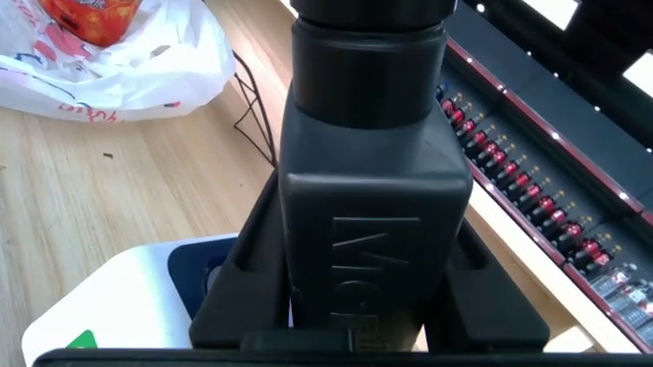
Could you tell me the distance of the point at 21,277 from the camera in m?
0.142

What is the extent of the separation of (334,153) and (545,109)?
6.904 feet

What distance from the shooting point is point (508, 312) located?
69 millimetres

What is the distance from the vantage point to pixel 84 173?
0.206 metres

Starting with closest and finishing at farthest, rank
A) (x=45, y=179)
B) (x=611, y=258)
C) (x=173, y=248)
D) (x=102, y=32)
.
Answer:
1. (x=173, y=248)
2. (x=45, y=179)
3. (x=102, y=32)
4. (x=611, y=258)

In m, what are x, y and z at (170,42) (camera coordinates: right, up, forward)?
(-0.137, 0.125, 0.298)

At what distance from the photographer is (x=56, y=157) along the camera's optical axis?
198mm

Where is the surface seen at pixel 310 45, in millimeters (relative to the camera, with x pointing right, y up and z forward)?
(-3, 25, 62)

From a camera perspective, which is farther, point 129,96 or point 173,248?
point 129,96

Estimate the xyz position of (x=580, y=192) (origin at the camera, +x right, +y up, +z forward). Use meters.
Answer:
(1.233, -0.041, 1.667)

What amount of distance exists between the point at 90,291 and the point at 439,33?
0.134 m

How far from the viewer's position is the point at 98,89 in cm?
18.8

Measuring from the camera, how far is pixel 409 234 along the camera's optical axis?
6.3cm

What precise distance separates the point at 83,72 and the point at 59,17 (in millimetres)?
65

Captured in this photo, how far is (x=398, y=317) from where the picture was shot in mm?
82

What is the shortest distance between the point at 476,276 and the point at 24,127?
0.802ft

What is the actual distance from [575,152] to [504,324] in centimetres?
193.4

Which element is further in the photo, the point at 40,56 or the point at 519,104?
the point at 519,104

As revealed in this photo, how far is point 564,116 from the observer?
1.763 m

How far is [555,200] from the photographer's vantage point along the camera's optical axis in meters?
1.671

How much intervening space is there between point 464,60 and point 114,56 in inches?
75.08

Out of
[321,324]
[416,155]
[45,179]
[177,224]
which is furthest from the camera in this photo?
[177,224]

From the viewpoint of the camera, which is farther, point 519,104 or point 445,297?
point 519,104
